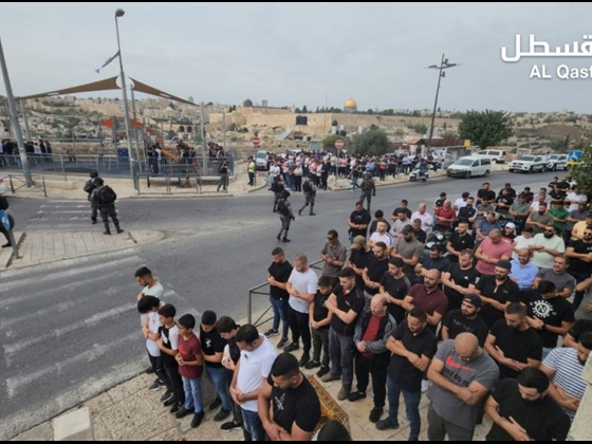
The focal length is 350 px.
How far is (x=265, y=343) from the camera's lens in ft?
11.8

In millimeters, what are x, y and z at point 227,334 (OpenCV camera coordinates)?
(-754, 1228, 3754)

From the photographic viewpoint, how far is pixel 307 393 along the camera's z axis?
2.92m

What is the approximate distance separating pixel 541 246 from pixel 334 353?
14.8 ft

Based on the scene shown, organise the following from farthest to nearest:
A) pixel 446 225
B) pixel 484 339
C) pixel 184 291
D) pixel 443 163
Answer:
1. pixel 443 163
2. pixel 446 225
3. pixel 184 291
4. pixel 484 339

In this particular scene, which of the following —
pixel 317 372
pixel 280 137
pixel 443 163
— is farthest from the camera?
pixel 280 137

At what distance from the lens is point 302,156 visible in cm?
2515

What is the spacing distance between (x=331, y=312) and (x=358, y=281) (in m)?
1.77

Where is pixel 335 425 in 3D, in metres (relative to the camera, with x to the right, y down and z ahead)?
(0.26, 1.38, 2.39)

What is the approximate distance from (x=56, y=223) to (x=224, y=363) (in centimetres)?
1130

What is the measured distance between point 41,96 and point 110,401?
2065 centimetres

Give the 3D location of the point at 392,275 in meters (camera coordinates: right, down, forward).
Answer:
(1.38, 0.77, 5.14)

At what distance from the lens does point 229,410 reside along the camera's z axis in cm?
438

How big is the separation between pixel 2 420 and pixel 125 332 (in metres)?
2.03

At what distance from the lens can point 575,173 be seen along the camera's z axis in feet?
39.3

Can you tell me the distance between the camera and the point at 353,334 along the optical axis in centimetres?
448

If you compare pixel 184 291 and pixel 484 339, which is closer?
pixel 484 339

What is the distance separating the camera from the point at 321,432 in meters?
2.34

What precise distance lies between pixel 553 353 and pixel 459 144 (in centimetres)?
4702

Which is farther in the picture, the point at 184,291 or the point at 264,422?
the point at 184,291

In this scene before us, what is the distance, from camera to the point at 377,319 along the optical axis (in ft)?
13.6

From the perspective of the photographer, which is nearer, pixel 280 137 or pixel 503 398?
pixel 503 398

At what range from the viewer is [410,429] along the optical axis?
4.00 metres
